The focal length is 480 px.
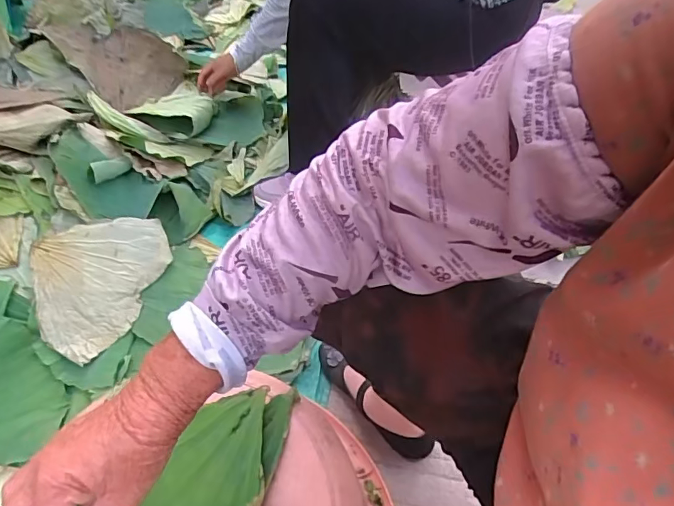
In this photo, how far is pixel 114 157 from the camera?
1039mm

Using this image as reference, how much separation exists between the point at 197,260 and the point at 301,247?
0.695 m

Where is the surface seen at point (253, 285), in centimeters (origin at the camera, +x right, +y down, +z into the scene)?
(-5.5, 2.2, 31.3)

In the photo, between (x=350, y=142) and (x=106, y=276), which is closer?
(x=350, y=142)

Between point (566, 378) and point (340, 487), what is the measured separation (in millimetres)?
317

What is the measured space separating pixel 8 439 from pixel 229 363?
0.564 m

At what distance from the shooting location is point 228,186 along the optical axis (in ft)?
3.655

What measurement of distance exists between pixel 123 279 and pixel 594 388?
813 millimetres

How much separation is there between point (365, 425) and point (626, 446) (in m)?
0.540

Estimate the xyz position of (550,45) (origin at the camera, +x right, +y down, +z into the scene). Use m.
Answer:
(0.099, -0.097, 0.230)

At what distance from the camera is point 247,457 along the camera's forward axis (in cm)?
49.8

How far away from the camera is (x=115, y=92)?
1.209m

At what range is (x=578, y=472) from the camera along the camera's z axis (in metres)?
0.231

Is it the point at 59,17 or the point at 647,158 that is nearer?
the point at 647,158

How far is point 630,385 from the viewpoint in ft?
0.770

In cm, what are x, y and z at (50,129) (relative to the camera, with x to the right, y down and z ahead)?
(-59.8, -25.9, 96.4)

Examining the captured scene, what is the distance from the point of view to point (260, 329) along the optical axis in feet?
1.030

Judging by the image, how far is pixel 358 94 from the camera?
3.749 ft

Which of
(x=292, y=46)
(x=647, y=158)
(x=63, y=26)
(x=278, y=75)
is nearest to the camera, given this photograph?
(x=647, y=158)

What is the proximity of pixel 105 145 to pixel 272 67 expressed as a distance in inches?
32.19

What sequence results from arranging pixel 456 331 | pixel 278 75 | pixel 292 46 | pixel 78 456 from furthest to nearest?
pixel 278 75
pixel 292 46
pixel 456 331
pixel 78 456

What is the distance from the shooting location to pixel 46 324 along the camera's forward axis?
80.0 cm

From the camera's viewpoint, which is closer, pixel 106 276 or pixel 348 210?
pixel 348 210
